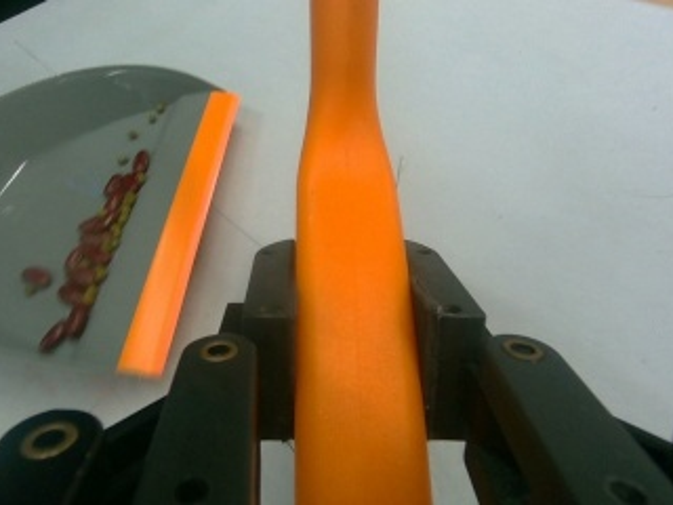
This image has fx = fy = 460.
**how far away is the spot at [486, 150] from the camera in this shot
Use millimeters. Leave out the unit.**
249

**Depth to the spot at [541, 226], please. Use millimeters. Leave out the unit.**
218

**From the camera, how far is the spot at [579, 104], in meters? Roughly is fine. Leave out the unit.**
0.26

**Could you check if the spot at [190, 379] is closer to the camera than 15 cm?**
yes

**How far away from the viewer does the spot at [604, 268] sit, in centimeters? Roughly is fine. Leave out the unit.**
20

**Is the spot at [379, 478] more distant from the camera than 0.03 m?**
yes

